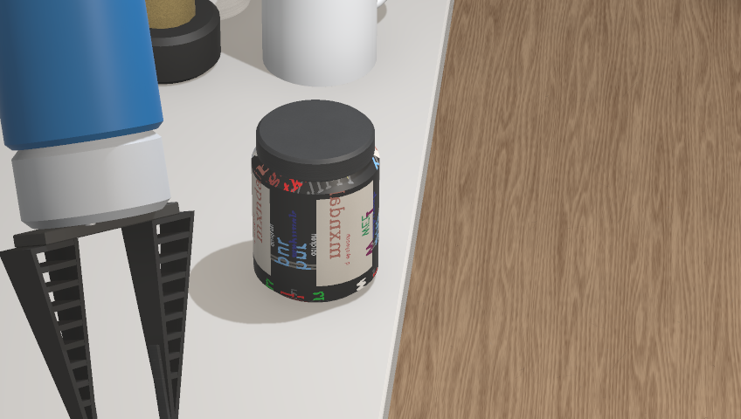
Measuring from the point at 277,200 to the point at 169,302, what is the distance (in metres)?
0.204

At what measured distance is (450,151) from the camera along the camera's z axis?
2.672m

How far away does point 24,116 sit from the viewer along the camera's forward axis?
3.649 feet

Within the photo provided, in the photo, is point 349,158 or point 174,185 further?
point 174,185

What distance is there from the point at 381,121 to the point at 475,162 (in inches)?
42.52

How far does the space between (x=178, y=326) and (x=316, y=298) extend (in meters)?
0.236

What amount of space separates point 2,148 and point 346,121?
268 millimetres

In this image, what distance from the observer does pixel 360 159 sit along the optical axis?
137.2 centimetres

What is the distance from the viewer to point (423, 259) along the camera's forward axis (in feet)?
8.213

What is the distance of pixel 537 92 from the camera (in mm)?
2775

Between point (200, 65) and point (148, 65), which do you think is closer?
point (148, 65)

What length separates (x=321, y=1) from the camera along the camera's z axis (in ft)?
5.177

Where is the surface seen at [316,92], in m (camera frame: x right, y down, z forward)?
(-0.035, -0.077, 1.608)

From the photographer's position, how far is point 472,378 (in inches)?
92.21

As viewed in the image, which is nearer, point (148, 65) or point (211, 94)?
point (148, 65)

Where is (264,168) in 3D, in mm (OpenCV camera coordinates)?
(-60, -23, 1382)

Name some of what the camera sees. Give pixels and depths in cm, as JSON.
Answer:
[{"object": "jar", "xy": [315, 201], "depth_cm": 137.0}]

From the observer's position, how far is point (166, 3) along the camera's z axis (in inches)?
62.80
